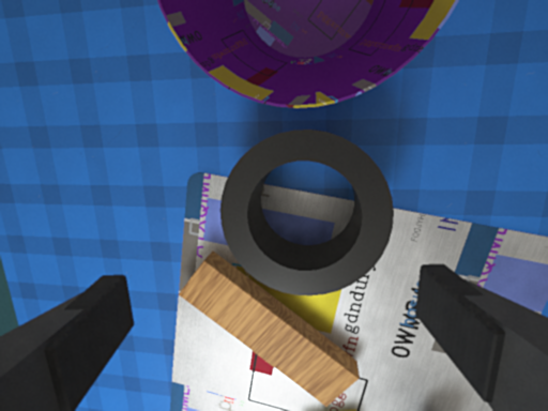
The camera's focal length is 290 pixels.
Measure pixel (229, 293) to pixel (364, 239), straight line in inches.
4.9
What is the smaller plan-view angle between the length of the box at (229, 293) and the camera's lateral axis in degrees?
37
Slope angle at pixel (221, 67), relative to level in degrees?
59
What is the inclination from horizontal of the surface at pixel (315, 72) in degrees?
57
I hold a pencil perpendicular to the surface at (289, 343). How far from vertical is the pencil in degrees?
0
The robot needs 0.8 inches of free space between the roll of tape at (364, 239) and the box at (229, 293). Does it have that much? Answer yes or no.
yes
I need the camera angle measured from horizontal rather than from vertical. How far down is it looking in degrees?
73
